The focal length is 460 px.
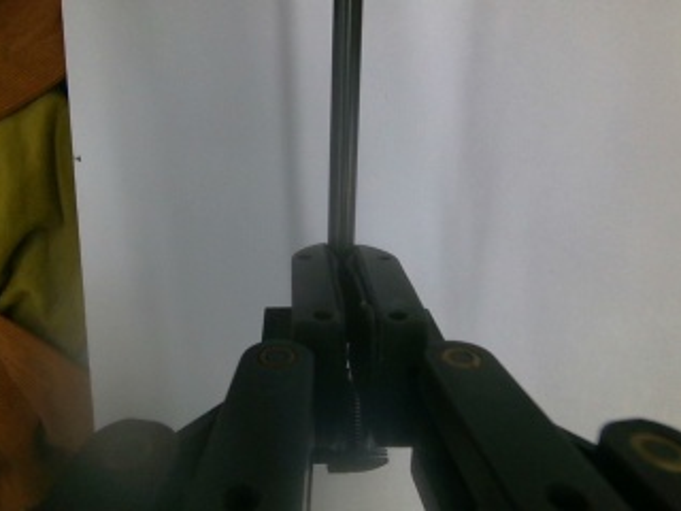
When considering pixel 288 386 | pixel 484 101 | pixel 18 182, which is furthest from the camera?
pixel 18 182

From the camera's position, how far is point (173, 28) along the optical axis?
16.4 centimetres

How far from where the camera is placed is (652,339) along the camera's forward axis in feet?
0.577

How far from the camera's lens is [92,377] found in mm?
181

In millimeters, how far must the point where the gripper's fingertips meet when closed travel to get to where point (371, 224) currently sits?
63

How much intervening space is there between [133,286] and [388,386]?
13.4 cm

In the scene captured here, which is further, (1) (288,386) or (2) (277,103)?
(2) (277,103)

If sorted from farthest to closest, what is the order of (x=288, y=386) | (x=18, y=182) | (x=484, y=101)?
1. (x=18, y=182)
2. (x=484, y=101)
3. (x=288, y=386)

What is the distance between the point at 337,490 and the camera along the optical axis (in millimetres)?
185

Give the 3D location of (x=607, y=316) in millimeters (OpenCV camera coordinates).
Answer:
(96, 22, 175)

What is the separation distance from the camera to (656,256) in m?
0.172

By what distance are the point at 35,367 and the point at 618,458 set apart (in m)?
0.266

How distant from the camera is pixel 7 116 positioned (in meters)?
0.221

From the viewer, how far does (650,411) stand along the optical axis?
7.04 inches

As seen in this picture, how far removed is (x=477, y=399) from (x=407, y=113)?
125 mm

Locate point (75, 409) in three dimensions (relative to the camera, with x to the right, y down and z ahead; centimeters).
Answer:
(-15.1, 8.8, 24.9)

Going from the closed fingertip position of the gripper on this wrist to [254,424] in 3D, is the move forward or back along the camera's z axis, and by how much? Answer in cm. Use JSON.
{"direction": "back", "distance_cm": 5.7}

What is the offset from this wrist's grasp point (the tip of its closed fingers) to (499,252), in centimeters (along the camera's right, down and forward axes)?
(5.8, -0.7, 6.0)

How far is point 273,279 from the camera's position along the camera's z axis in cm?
17.5

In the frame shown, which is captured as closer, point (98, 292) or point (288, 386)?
point (288, 386)

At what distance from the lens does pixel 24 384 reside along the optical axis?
0.235m

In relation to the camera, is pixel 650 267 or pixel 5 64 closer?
pixel 650 267

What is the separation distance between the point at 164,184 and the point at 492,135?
0.121 m

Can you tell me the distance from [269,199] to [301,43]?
57 mm

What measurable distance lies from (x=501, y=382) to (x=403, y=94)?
0.406 ft

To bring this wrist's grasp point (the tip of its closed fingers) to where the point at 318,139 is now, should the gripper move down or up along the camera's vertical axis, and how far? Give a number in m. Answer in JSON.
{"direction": "up", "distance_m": 0.049}

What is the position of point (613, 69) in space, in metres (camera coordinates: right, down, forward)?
(0.092, -0.063, 0.164)
